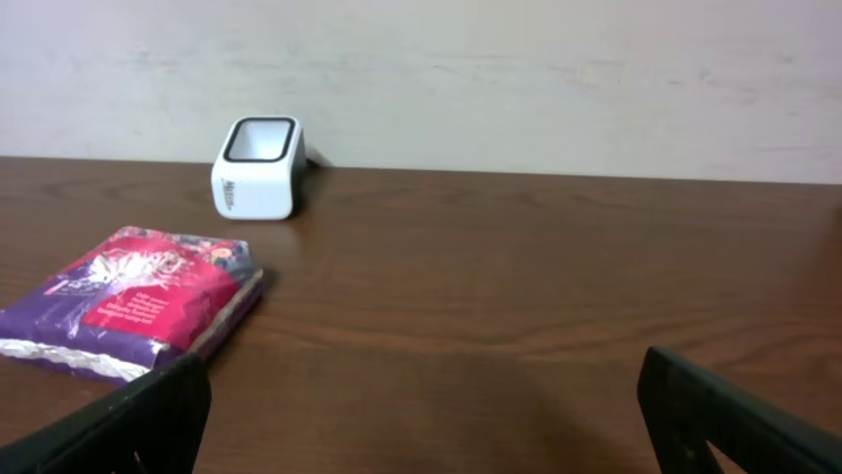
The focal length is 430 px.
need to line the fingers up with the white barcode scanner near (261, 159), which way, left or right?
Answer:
Left.
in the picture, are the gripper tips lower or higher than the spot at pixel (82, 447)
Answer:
Higher.
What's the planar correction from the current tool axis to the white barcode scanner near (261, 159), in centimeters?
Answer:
17.3 centimeters left, 4.7 centimeters down.
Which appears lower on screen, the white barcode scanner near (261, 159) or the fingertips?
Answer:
The fingertips.
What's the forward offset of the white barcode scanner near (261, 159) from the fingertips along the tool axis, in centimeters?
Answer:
~38.4 centimeters.
